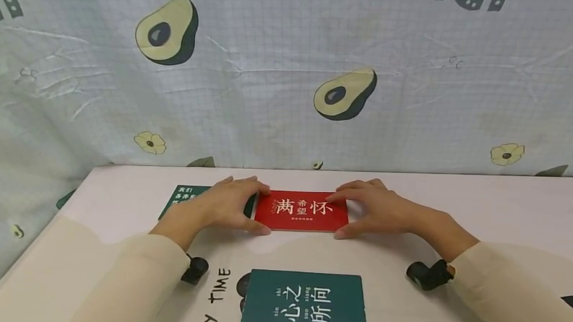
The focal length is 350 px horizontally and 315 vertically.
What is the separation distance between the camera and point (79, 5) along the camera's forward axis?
0.44 m

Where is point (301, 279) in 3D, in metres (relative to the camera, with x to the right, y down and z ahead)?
(0.019, 0.168, 0.443)

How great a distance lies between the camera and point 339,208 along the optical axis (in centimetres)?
54.1

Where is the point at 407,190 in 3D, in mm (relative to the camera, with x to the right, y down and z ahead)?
(755, 208, 2173)

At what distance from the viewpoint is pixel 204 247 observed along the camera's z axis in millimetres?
479

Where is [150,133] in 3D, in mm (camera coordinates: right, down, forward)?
(-234, -51, 591)

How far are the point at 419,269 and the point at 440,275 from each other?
0.03m

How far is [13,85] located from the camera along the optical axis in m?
0.44

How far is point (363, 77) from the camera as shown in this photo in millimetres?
520

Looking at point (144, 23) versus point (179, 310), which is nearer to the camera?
point (179, 310)

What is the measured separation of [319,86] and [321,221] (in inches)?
9.00

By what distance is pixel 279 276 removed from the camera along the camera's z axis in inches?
17.48

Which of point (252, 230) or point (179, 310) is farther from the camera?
point (252, 230)

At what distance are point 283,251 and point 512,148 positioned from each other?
42.4cm

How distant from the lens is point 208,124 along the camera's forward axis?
569 mm

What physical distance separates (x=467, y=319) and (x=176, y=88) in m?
0.51

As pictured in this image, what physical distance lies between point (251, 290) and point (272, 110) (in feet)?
0.98

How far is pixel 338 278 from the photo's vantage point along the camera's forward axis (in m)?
0.44

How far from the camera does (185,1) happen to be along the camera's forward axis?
456 millimetres

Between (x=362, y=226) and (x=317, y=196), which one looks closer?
(x=362, y=226)

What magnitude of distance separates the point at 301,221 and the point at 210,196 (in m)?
0.15
